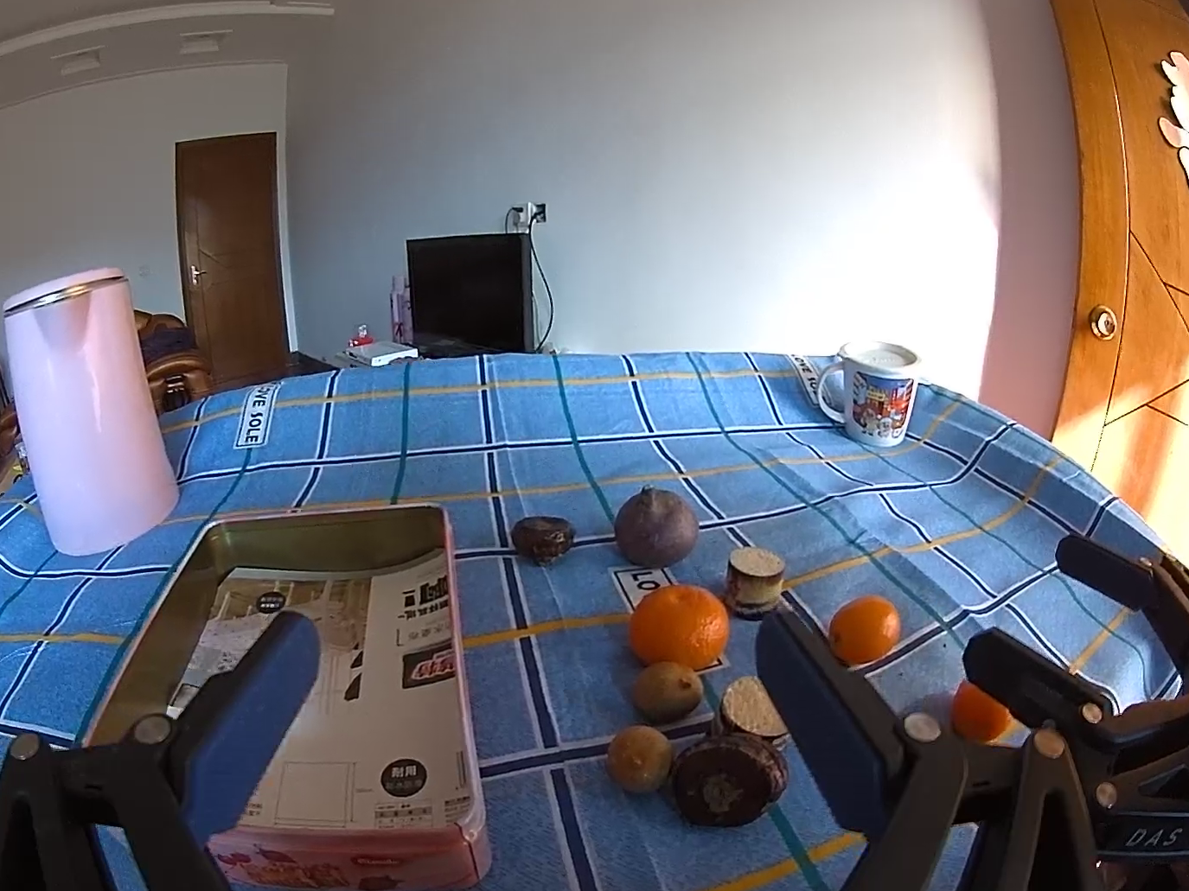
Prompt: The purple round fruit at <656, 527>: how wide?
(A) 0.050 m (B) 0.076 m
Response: A

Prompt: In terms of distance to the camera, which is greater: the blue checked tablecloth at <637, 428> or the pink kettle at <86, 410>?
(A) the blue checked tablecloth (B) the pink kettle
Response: A

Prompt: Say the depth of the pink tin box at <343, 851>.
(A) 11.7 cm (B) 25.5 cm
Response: A

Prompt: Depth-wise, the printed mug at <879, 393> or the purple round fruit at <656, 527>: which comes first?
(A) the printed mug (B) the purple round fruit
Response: B

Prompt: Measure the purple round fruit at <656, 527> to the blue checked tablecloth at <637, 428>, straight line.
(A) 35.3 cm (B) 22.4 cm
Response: B

